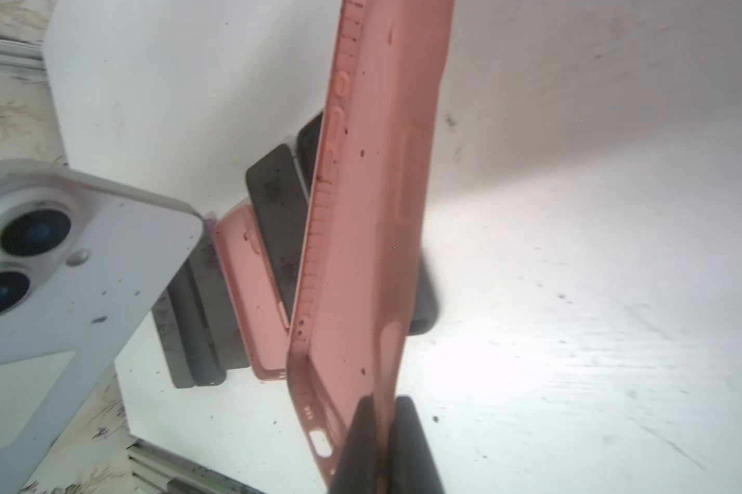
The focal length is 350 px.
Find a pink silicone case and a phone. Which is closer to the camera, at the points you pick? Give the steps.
Pink silicone case: at (258, 305), depth ≈ 33.2 cm
Phone: at (43, 257), depth ≈ 8.9 cm
Compare the depths: 8.9 < 33.2
Closer: phone
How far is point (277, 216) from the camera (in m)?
0.29
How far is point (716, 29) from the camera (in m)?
0.13
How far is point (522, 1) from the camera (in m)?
0.17
